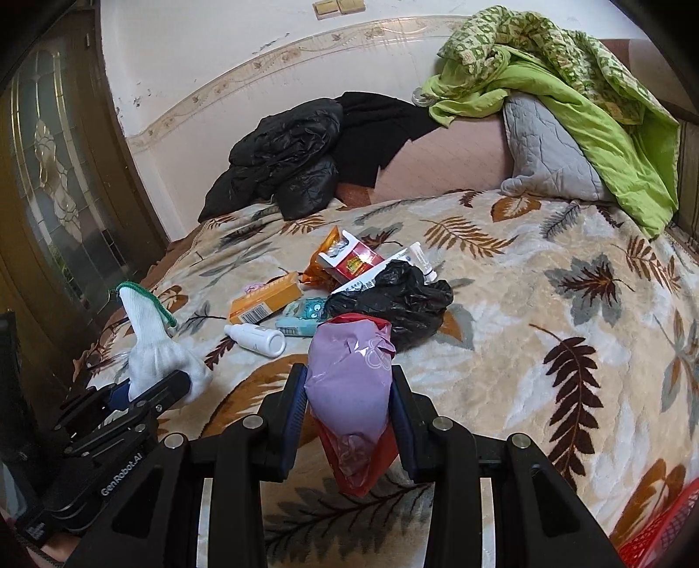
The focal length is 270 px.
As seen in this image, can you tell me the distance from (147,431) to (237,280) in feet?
1.11

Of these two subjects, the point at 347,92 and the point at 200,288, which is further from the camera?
the point at 347,92

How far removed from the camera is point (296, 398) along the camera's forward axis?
9.5 centimetres

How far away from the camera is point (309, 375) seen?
110mm

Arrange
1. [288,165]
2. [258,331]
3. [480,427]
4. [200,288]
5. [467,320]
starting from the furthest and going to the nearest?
[288,165], [200,288], [258,331], [467,320], [480,427]

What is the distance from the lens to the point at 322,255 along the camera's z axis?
0.31 metres

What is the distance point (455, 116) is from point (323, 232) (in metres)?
0.49

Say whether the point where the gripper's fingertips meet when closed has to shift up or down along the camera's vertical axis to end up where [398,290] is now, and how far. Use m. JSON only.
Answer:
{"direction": "up", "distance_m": 0.046}

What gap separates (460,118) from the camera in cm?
54.1

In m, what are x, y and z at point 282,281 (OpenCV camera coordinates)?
(-0.081, -0.027, 0.340)

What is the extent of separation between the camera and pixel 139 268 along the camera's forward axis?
90.6 centimetres

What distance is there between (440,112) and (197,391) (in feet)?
2.54

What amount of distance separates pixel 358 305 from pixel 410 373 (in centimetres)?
7.6

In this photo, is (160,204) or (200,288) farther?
(160,204)

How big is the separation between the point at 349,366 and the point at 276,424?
0.04 metres

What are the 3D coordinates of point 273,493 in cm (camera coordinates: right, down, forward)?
(-5.4, 14.5, 16.0)

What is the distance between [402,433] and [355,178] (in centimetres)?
65.9

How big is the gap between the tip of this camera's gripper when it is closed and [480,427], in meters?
0.12

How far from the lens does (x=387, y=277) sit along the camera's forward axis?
240 millimetres

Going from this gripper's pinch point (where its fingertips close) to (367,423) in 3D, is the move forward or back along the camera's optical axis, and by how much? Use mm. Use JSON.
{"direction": "back", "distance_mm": 30}

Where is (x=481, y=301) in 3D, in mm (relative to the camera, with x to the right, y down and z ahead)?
(152, 0, 272)

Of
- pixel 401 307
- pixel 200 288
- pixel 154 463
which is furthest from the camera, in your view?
pixel 200 288

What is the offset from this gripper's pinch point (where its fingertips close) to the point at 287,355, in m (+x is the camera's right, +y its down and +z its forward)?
(-0.064, 0.022, 0.154)

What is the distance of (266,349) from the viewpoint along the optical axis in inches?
10.89

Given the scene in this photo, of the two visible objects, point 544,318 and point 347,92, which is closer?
point 544,318

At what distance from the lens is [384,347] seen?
0.12m

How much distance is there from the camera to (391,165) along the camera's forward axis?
60.3 centimetres
